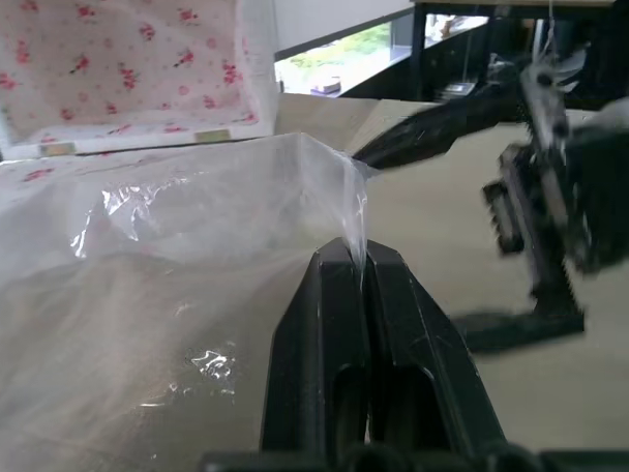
**Question:** How much farther than the spot at pixel 332,263 is the spot at pixel 611,257 from the camera (millimetres)? Number only.
**Answer:** 61

**Question:** Which is nearer to the camera, would you say: the spot at pixel 470,107 or the spot at pixel 204,11?
**Answer:** spot at pixel 470,107

**Question:** Measure the spot at pixel 470,107 to the spot at pixel 204,11, straight line. In millimetres, please. Number only.
**Answer:** 390

**Question:** If I'm looking through this camera, how far away is the spot at pixel 22,21 (millimetres)? Number only.
**Answer:** 410

